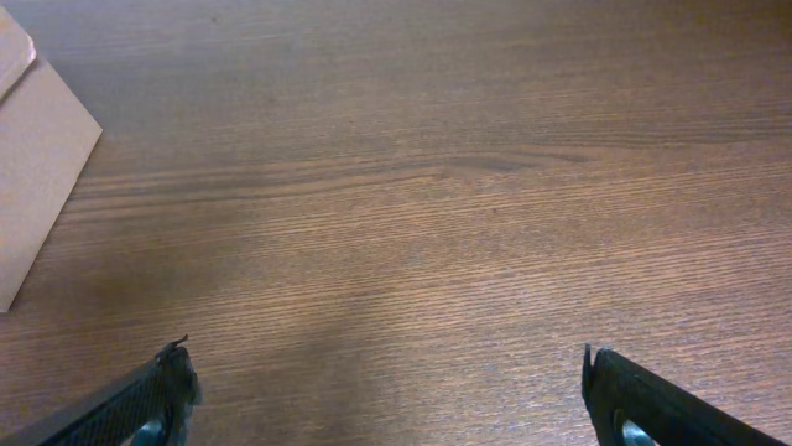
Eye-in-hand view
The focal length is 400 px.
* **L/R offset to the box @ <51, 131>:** left 20.1 centimetres
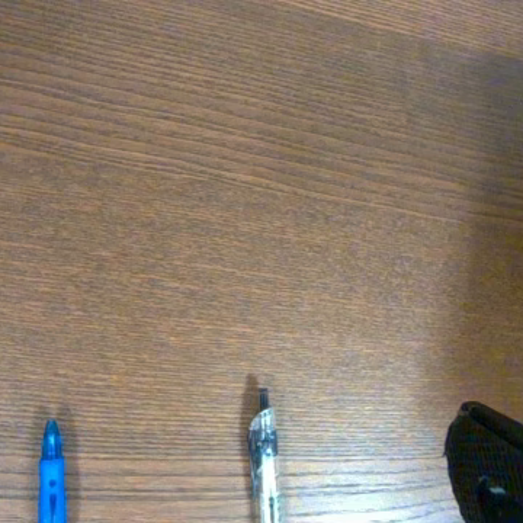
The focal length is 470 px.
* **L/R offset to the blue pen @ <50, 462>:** left 8.0 centimetres
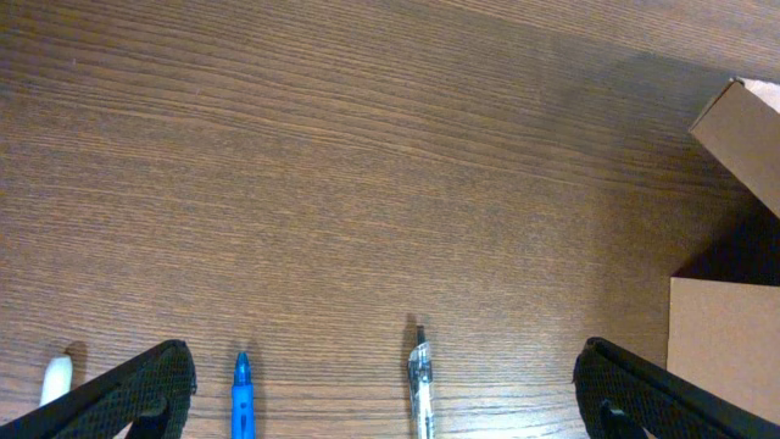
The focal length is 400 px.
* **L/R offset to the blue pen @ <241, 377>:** left 8.1 centimetres
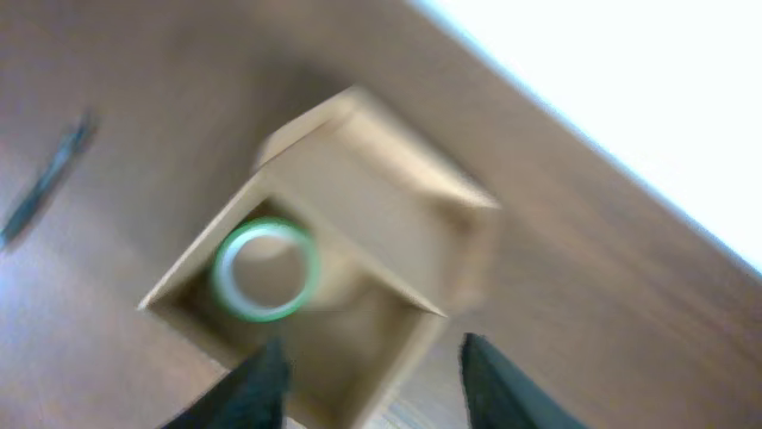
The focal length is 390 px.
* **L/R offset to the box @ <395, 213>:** right 1.5 centimetres
